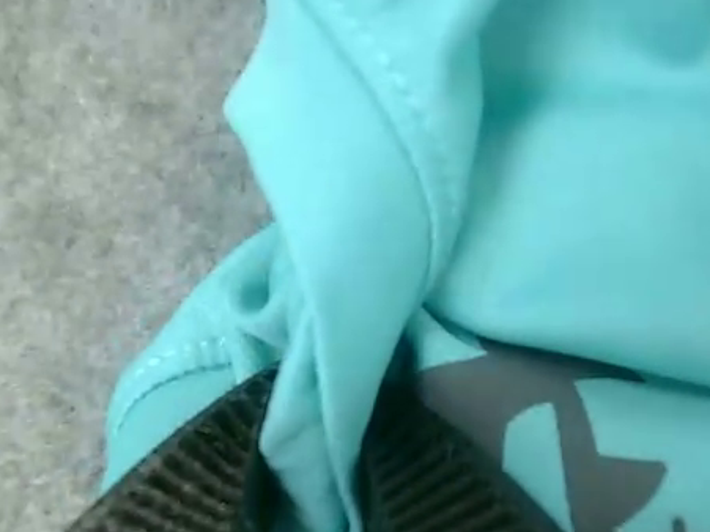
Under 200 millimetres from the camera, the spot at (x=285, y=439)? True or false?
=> True.
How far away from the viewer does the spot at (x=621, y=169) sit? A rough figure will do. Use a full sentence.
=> The scene depth at the spot at (x=621, y=169) is 112 millimetres.
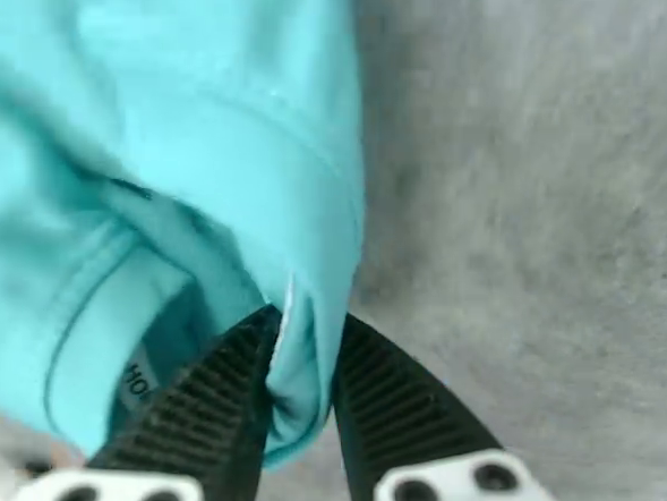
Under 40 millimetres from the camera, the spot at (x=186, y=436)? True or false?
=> False.
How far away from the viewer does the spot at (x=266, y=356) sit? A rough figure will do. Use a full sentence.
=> The scene depth at the spot at (x=266, y=356) is 110 millimetres.
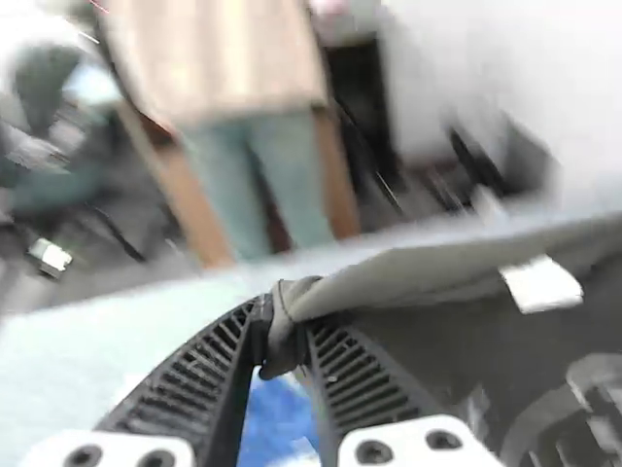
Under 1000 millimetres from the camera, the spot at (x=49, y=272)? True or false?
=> False.
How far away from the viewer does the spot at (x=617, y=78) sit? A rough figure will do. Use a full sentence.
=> The scene depth at the spot at (x=617, y=78) is 1014 millimetres.
